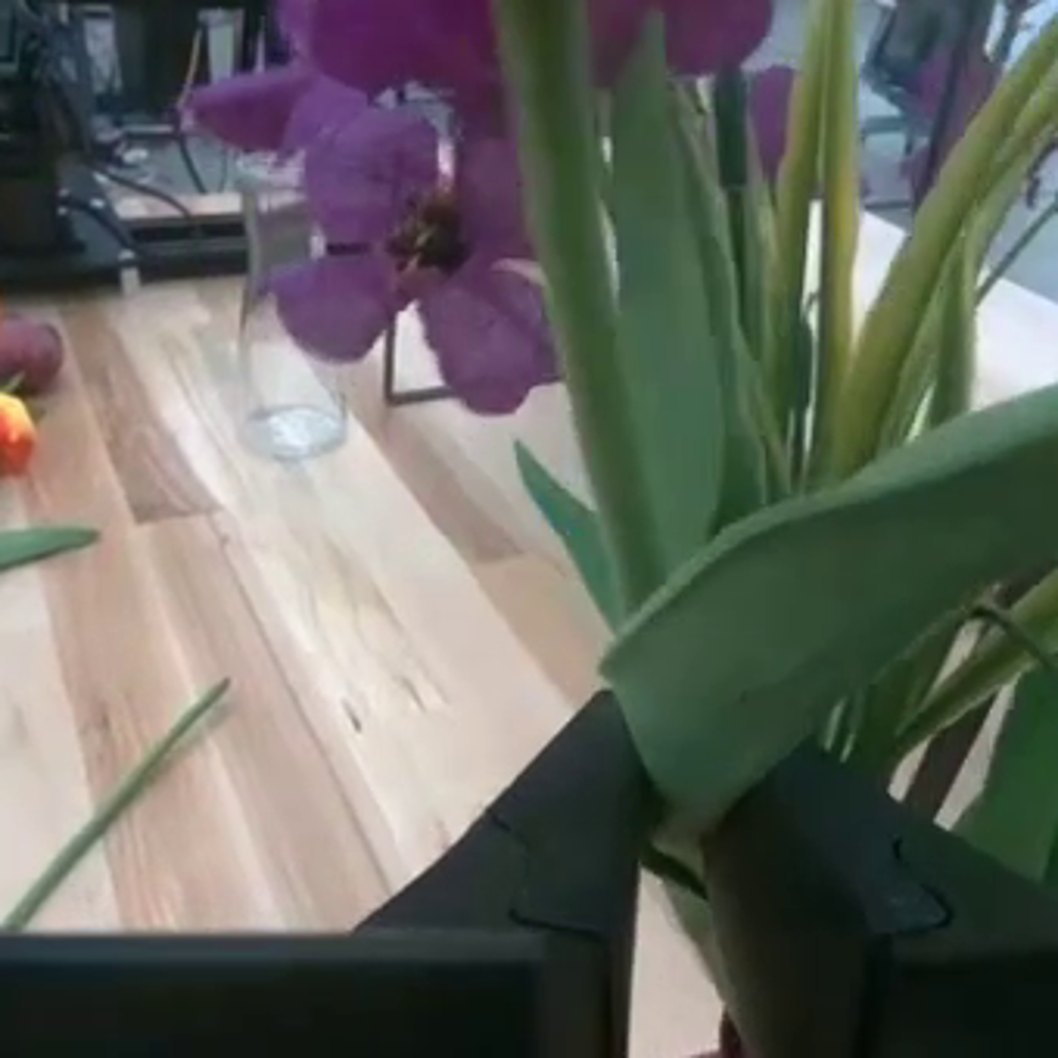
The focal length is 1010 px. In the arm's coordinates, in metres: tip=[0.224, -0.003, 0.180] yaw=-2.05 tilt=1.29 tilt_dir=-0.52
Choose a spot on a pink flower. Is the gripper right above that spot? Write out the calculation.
Pink flower: pixel (816, 655)
Where the gripper would land: below the image
Gap right in the image ≈ 0.005 m
Gap up in the image ≈ -0.018 m (measured parallel to the ground, though from here the point appears above the landing spot)
Image right, in the arm's axes = (cos(yaw), sin(yaw)) = (cos(-2.05), sin(-2.05)) = (-0.461, -0.887)
Image up, in the arm's axes = (-sin(yaw), cos(yaw)) = (0.887, -0.461)
Move = gap right * image right + gap up * image up = 0.005 * (-0.461, -0.887) + (-0.018) * (0.887, -0.461) = (-0.018, 0.004) m
Target = tip + move = (0.224, -0.003) + (-0.018, 0.004) = (0.206, 0.001) m
Distance to move = sqrt((-0.018)^2 + 0.004^2) = 0.018 m
Lined up (within 0.02 m)? 0.018 < 0.02, so yes
